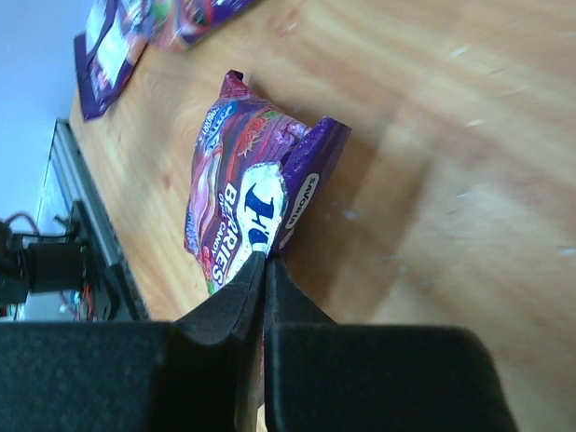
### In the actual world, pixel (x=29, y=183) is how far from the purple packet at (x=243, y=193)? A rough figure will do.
68 cm.

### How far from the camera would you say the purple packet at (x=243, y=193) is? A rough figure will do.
15 cm.

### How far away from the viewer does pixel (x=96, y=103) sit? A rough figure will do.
41 cm.

